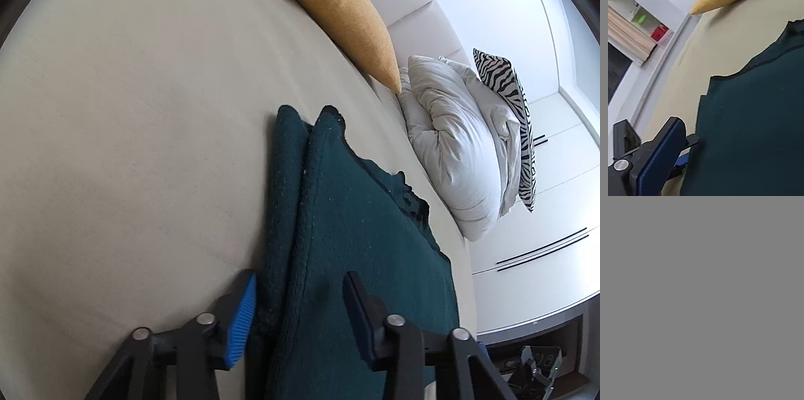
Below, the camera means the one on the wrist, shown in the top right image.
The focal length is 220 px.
<question>How far is it from the point at (x=714, y=12) over to the point at (x=801, y=46), in mm? Use a full sentence.</question>
<answer>distance from the point at (x=714, y=12) to the point at (x=801, y=46) is roughly 694 mm</answer>
<question>What's the range from the camera to the point at (x=801, y=46), in mm? Use a full sentence.</question>
<answer>By my estimate, the point at (x=801, y=46) is 304 mm from the camera.</answer>
<question>what is distance of the point at (x=740, y=67) to the camera
[mm] Use a full sentence.</question>
<answer>The z-distance from the camera to the point at (x=740, y=67) is 442 mm.</answer>
<question>Report the depth value at the point at (x=790, y=124). [mm] Use a full sentence.</question>
<answer>In this image, the depth of the point at (x=790, y=124) is roughly 248 mm.</answer>
<question>Does the point at (x=715, y=19) or the point at (x=630, y=2) sit farther from the camera? Use a full sentence.</question>
<answer>Out of the point at (x=715, y=19) and the point at (x=630, y=2), the one further from the camera is the point at (x=630, y=2).</answer>
